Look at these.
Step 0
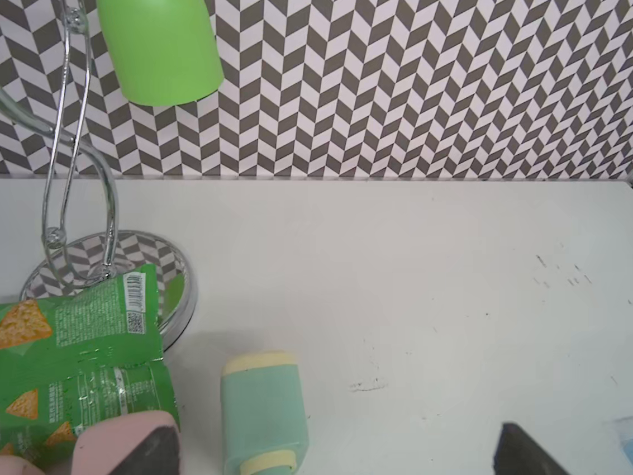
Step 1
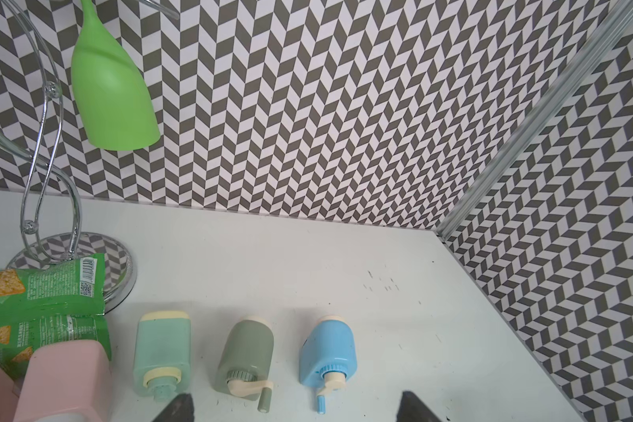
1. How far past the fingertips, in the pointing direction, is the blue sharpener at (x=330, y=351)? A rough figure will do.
18 centimeters
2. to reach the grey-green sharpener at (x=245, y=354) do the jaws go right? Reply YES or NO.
NO
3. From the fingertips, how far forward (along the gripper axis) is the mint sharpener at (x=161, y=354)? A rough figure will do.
13 centimeters
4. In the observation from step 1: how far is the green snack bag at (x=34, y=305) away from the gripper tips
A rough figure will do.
33 centimeters
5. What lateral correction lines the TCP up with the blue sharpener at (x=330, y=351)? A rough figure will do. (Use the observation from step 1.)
6 centimeters right
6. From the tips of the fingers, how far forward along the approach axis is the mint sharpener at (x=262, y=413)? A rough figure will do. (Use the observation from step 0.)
10 centimeters
